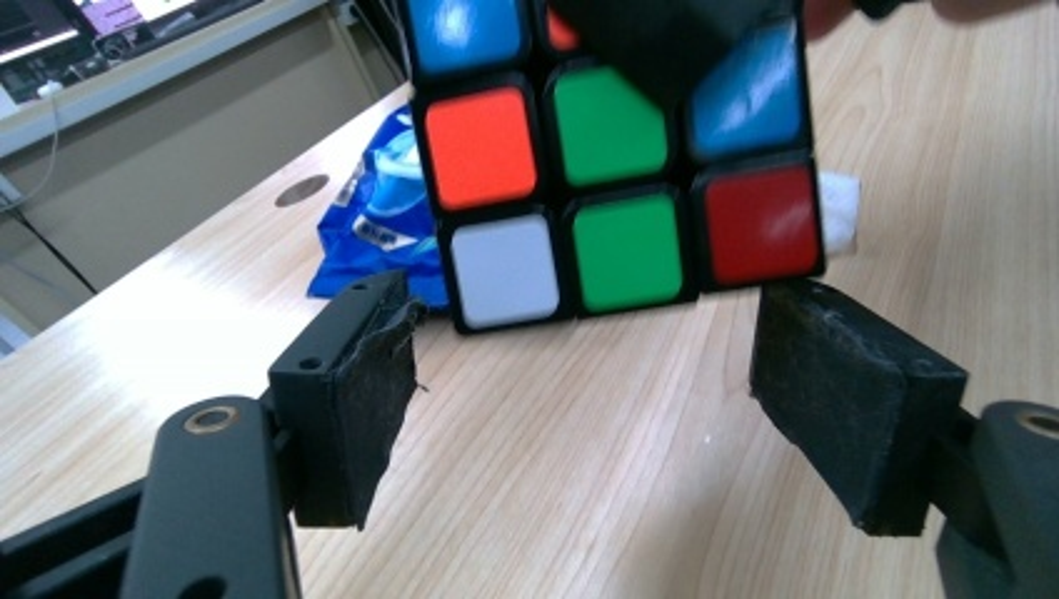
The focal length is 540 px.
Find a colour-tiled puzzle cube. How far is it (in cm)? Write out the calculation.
Pixel: (620, 205)
Opposite edges: (427, 167), (811, 124)
Apparent span = sqrt((811 - 427)^2 + (167 - 124)^2) = 386 px
True span ≈ 5.6 cm
Distance = focal length * true span / apparent span = 540 * 5.6 / 386 = 7.8 cm
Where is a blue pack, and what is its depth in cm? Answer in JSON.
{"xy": [375, 223], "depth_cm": 27.2}
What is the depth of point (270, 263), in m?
0.363
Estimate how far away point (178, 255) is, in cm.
42.8
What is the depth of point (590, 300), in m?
0.087
